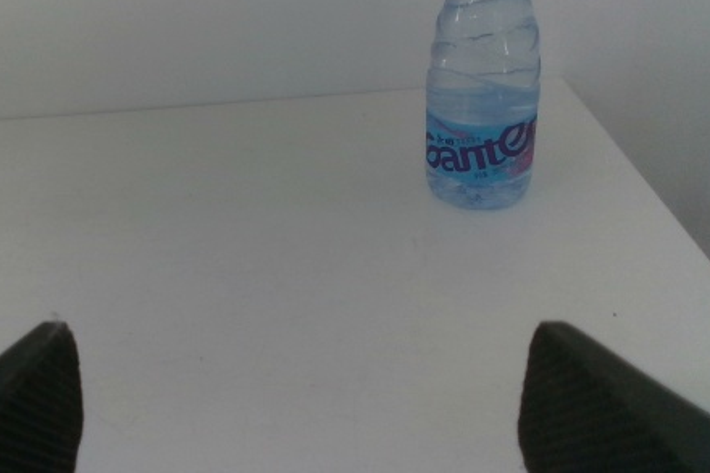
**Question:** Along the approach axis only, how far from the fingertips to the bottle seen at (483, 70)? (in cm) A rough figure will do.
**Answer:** 30

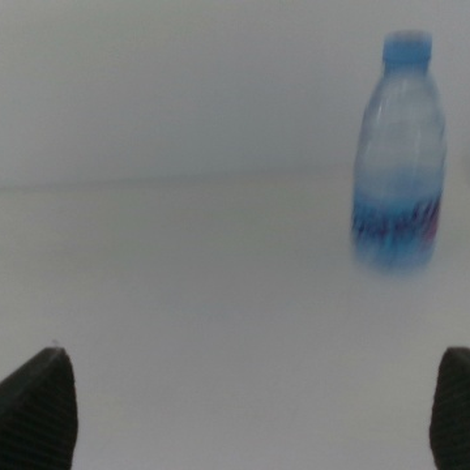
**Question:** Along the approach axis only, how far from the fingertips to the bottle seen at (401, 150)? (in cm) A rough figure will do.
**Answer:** 30

